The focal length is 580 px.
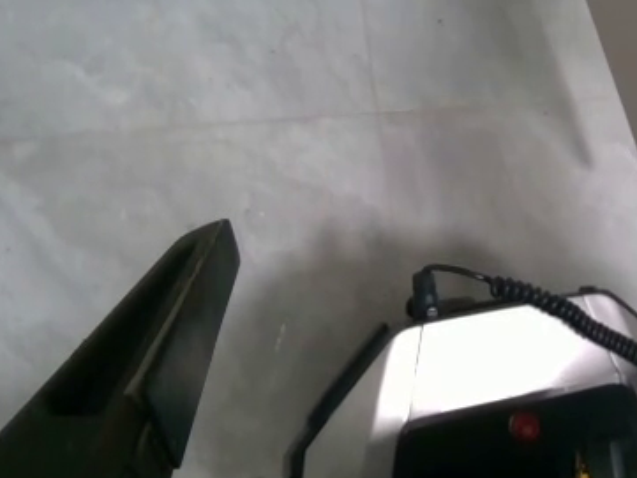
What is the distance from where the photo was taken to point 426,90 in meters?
0.830

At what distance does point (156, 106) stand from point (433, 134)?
0.370 m

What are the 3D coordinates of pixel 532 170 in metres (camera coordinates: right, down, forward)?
(0.319, -0.104, 0.833)

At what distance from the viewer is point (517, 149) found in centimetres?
83.5

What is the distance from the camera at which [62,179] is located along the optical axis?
775 millimetres

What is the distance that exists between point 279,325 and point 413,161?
29.3 centimetres

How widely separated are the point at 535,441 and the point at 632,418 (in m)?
0.116

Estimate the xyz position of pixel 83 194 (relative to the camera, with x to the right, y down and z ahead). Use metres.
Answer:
(-0.285, -0.054, 0.777)

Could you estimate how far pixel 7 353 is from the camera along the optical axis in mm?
756

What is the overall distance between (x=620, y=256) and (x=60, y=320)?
782 mm

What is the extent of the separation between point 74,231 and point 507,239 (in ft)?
1.880

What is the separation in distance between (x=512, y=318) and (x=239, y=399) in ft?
1.288

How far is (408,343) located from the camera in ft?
1.753

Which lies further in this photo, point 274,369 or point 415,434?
point 274,369

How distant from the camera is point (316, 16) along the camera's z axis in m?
0.820

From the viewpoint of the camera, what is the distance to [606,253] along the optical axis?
2.738 ft

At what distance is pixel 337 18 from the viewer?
0.824 meters

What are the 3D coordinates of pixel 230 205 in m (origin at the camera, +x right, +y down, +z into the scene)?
(-0.110, -0.043, 0.788)

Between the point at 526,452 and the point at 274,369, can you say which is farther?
the point at 274,369

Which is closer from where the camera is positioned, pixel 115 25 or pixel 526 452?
pixel 526 452

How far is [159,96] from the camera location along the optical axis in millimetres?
792
